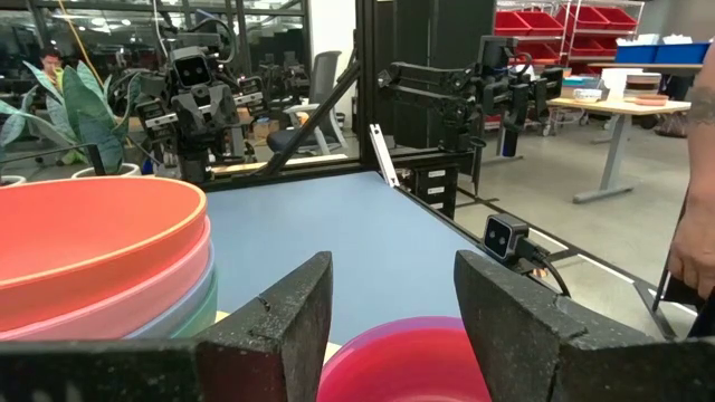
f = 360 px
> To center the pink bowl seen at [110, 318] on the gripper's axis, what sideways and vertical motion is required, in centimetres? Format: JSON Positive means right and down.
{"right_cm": -11.5, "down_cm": 4.0}
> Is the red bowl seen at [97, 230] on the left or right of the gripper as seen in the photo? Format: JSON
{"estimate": "left"}
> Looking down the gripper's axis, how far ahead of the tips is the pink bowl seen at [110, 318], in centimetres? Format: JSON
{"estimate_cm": 2.7}
